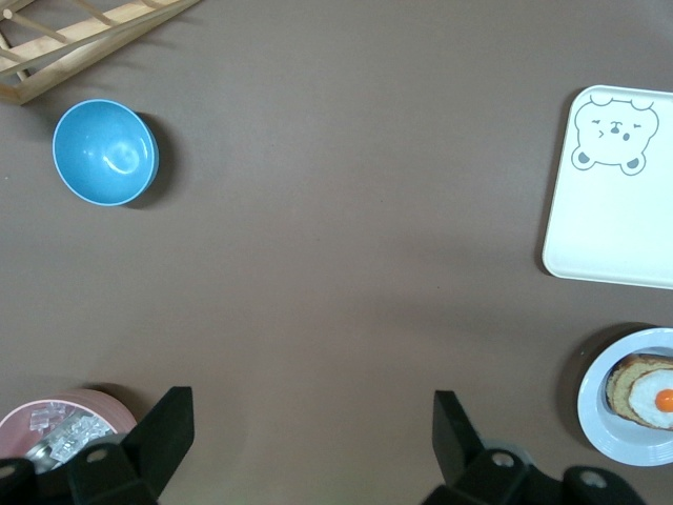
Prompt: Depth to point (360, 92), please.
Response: 55.4 cm.

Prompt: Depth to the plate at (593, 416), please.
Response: 59.8 cm.

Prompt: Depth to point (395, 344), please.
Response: 61.4 cm.

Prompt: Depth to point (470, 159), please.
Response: 56.7 cm.

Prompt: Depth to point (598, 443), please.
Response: 60.2 cm.

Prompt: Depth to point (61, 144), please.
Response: 52.2 cm.

